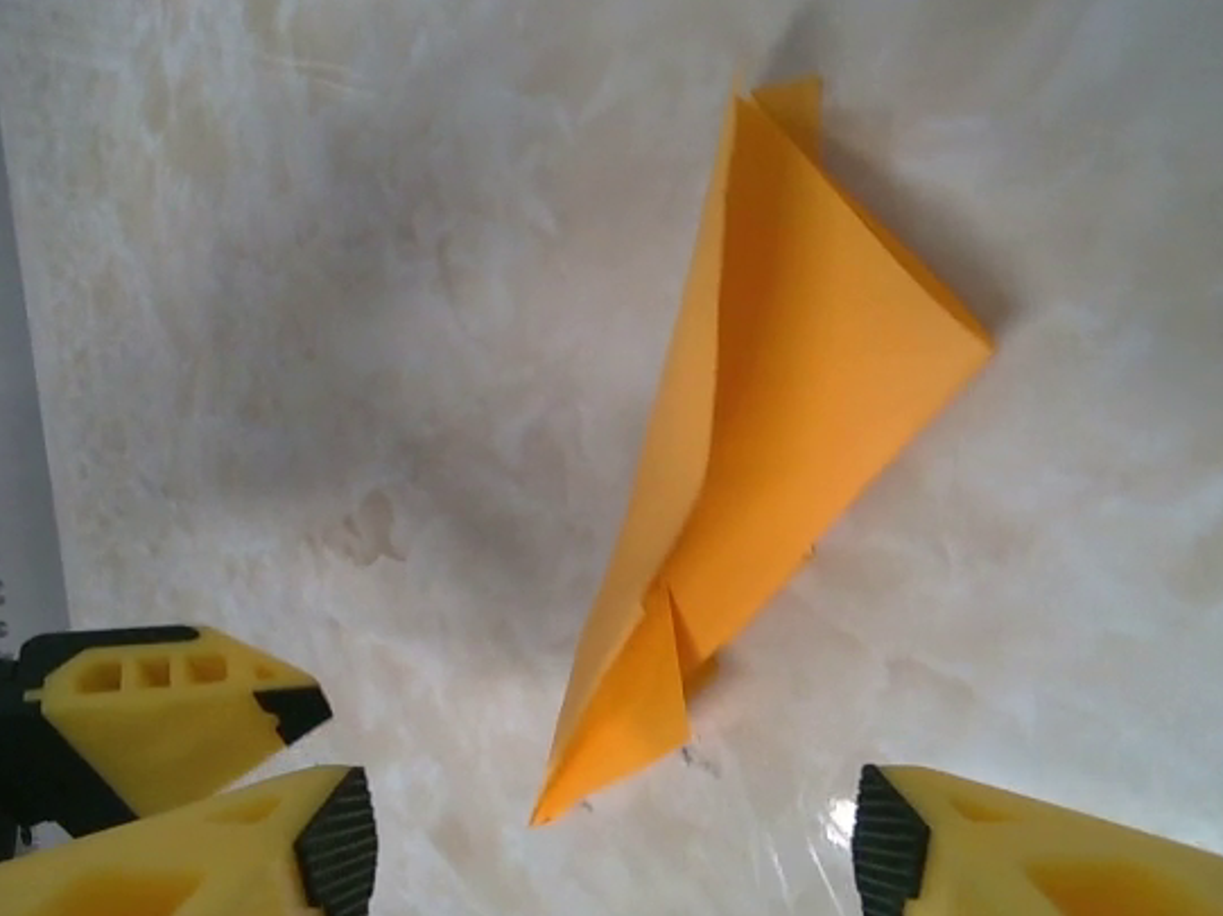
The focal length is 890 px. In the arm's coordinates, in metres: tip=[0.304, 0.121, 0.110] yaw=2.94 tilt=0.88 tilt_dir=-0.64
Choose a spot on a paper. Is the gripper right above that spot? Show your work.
Paper: pixel (819, 344)
Spot straight below the gripper: (1020, 621)
Error right in the image ≈ -0.040 m
Error up in the image ≈ 0.050 m
Image right, in the arm's axes = (cos(yaw), sin(yaw)) = (cos(2.94), sin(2.94)) = (-0.980, 0.200)
Image up, in the arm's axes = (-sin(yaw), cos(yaw)) = (-0.200, -0.980)
Move = error right × image right + error up × image up = -0.040 × (-0.980, 0.200) + 0.050 × (-0.200, -0.980) = (0.029, -0.057) m
New position = tip + move = (0.304, 0.121) + (0.029, -0.057) = (0.333, 0.064) m
Length of the move = √(0.029² + (-0.057)²) = 0.064 m
Lined up (within 0.02 m)? 0.064 ≥ 0.02, so no
